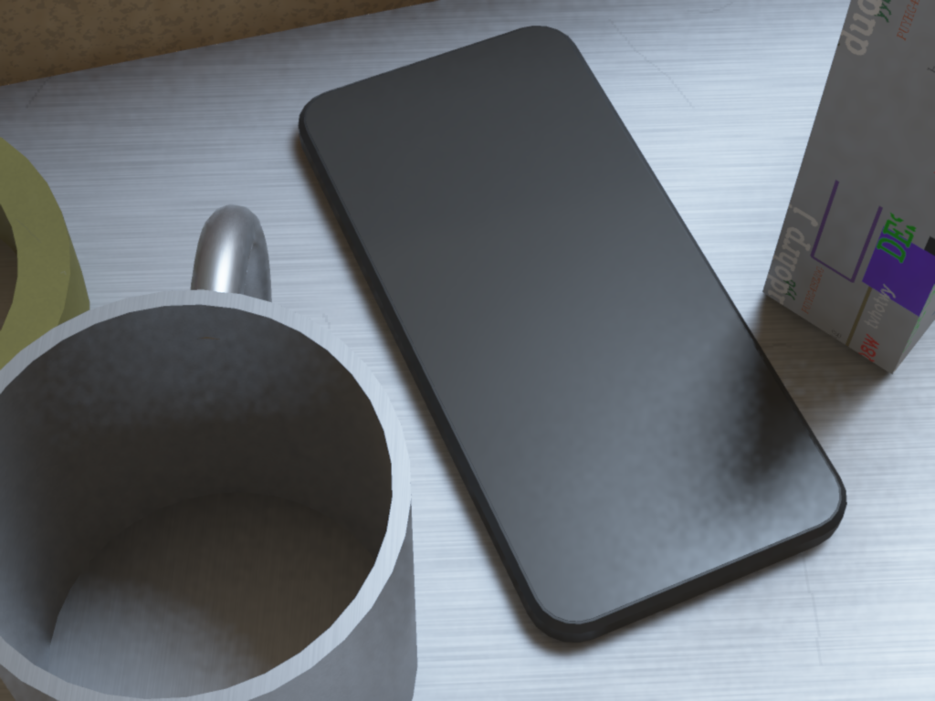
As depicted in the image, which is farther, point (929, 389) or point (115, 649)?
point (929, 389)

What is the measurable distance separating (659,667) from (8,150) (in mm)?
182

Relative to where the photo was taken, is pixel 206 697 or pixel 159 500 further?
pixel 159 500

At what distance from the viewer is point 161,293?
287 mm

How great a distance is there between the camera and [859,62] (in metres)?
0.307

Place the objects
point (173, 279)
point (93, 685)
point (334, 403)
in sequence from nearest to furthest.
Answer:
point (334, 403), point (93, 685), point (173, 279)

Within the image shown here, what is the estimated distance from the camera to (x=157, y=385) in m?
0.308

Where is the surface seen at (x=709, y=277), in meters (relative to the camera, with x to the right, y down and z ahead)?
(0.055, -0.017, 0.374)

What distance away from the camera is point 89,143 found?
1.317ft

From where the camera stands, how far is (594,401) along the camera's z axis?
0.357 meters

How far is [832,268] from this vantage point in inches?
14.07

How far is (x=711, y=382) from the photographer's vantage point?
0.360 m

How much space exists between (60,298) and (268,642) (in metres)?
0.085

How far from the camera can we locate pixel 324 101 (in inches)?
15.68

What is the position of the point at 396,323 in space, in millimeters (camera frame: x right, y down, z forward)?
(-16, -6, 368)

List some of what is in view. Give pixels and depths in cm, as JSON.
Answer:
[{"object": "mug", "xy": [204, 501], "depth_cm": 34.9}]

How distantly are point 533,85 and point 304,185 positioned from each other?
0.061 meters

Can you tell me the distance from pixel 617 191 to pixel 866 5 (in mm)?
100
